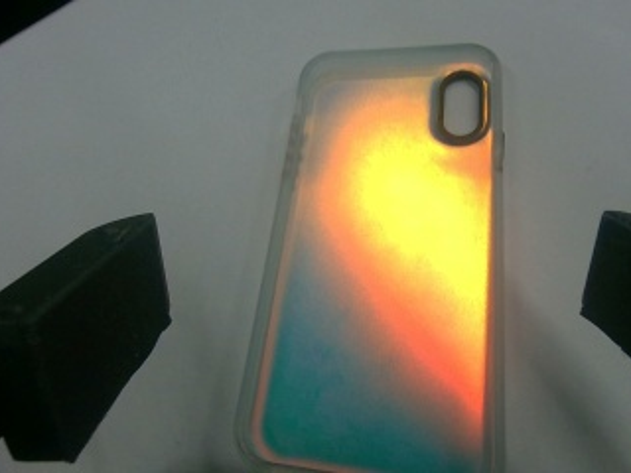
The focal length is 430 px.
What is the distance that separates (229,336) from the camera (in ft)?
0.472

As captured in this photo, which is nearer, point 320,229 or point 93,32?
point 320,229

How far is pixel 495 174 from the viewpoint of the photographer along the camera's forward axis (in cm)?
14.1

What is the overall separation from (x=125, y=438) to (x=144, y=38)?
0.565 ft

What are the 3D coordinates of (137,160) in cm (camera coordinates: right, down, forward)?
(-7.3, -3.1, 18.1)

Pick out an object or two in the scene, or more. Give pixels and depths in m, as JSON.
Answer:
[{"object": "translucent phone case", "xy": [391, 267], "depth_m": 0.139}]

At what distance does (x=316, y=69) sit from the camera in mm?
175

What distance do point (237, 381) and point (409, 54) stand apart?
137mm

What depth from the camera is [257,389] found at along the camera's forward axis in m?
0.135

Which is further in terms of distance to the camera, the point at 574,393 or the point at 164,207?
the point at 164,207

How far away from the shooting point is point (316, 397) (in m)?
0.130

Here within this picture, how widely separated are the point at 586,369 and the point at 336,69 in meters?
0.138

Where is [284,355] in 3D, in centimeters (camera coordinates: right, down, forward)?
(-0.9, 3.8, 13.7)

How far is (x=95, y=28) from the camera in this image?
0.717ft

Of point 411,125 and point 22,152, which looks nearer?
point 411,125

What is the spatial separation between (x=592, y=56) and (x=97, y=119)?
0.203m

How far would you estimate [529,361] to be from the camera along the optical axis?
4.70 inches

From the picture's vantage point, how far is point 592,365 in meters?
0.115
